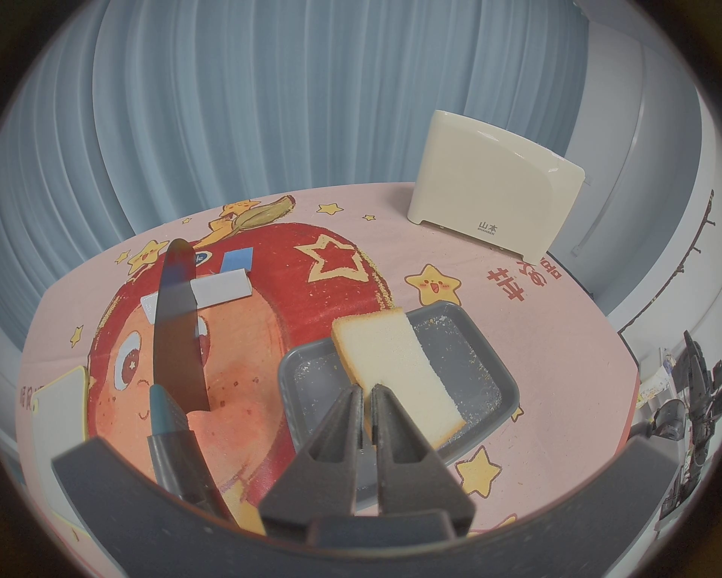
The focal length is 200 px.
Along the viewing direction, how far away is the pale bread slice at pixel (x=399, y=369)?
The depth is 3.5 inches.
What's the distance to the grey tray at pixel (x=481, y=377) from the camera position?
Maybe 5.2 inches.
Give me the depth of pixel (x=445, y=370).
5.4 inches from the camera.
What's the distance from my viewpoint to pixel (x=322, y=295)?
The depth is 7.2 inches.
